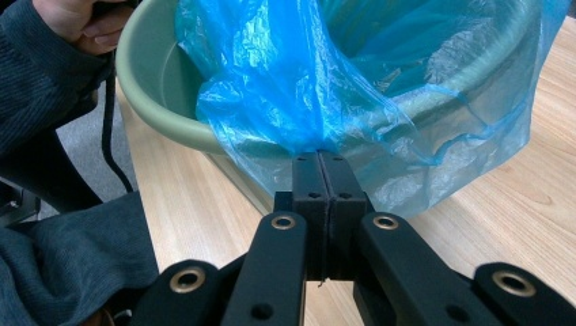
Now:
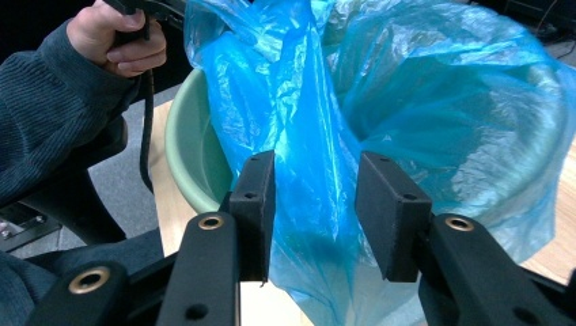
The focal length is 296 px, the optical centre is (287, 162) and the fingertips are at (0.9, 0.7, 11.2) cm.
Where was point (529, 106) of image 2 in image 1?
out of view
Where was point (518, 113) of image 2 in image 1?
[497, 0]
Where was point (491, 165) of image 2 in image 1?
[464, 51]
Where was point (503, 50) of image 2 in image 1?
out of view
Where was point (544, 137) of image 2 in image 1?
[518, 26]
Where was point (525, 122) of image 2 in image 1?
[502, 9]
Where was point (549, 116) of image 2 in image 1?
[526, 4]
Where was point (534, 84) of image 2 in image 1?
out of view
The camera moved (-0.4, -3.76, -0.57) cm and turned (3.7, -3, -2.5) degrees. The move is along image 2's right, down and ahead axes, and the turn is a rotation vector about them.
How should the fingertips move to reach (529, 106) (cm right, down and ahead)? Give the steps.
Same point in image 1: out of view, so can't triangulate
Estimated depth ≈ 14.3 cm
Right of the camera = (x - centre x) * depth / focal length = (529 - 287) * 14.3 / 296 = 11.7 cm
Down from the camera = (y - centre y) * depth / focal length = (106 - 162) * 14.3 / 296 = -2.7 cm
Offset = (right, down, depth) - fingertips = (11.7, -2.7, 14.3) - (0.9, 0.7, 11.2) = (10.8, -3.4, 3.1) cm
Between the fingers? no
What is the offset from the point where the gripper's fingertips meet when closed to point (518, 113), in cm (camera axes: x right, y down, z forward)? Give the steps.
Same point in image 1: (497, 0)
Lens distortion: small
Corrected for the turn = (497, 0) rotated by (-3.7, 3, 2.5) degrees = (521, 28)
Disparity in y = 28 - 113 = -85 px
Pixels from centre = 28 - 162 = -134 px
Depth = (focal length * move down - pixels from centre * move ahead) / disparity = (296 * (-3.76) - (-134) * (-0.57)) / (-85) = (-1112.96 - 76.38) / (-85) = -1189.34 / (-85) = 14.0 cm
Right of the camera = (x - centre x) * depth / focal length = (518 - 287) * 14.0 / 296 = 10.9 cm
Down from the camera = (y - centre y) * depth / focal length = (113 - 162) * 14.0 / 296 = -2.3 cm
Offset = (right, down, depth) - fingertips = (10.9, -2.3, 14.0) - (0.9, 0.7, 11.2) = (10.0, -3.0, 2.8) cm
Between the fingers? no
